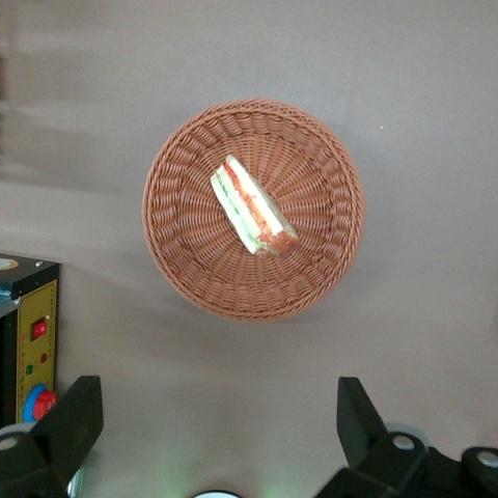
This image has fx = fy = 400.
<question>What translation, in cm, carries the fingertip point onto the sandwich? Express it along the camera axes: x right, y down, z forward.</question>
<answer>(1.2, -11.0, 31.7)</answer>
